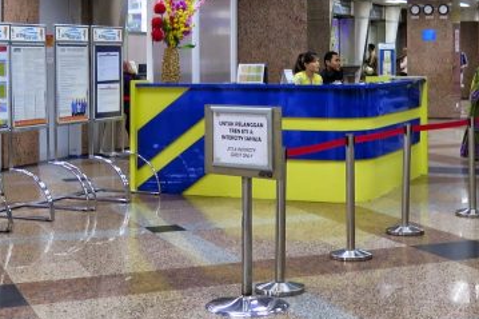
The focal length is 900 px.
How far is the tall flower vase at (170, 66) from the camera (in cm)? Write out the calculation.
Endpoints: (171, 46), (169, 82)
Actual span ~ 37.9 cm
Span in pixels = sqrt((171 - 169)**2 + (82 - 46)**2) = 36 px
Distance from the camera = focal length * actual span / span in pixels = 900 * 37.9 / 36 = 947.5 cm
